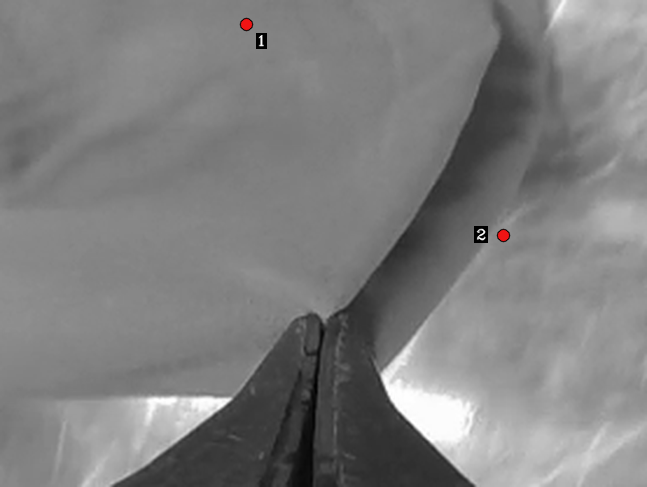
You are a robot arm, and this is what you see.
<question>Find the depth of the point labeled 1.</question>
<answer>34 cm</answer>
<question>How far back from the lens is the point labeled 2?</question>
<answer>32 cm</answer>
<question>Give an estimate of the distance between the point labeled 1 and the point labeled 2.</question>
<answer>12 cm</answer>
